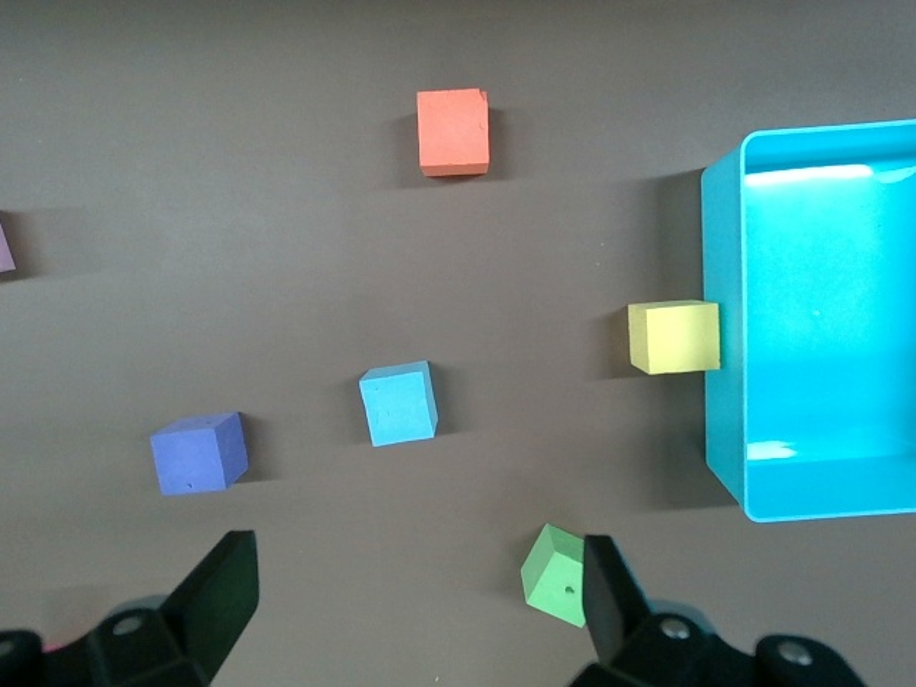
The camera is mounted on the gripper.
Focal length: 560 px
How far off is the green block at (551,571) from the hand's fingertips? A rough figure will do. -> 16 inches
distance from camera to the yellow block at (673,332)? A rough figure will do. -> 19 inches
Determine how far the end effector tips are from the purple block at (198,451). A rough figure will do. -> 16 inches
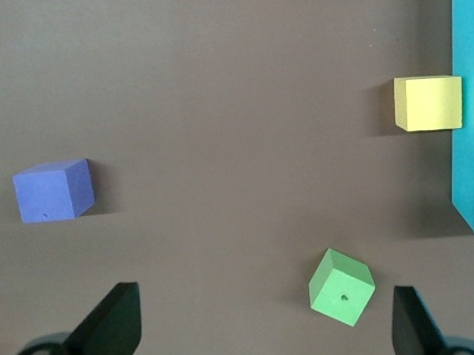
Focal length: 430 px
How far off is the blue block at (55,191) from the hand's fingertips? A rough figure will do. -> 17 inches
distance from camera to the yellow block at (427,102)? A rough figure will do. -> 19 inches
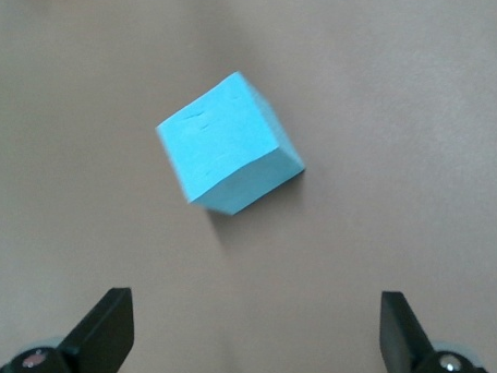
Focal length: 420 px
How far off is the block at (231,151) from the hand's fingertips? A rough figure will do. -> 4 inches
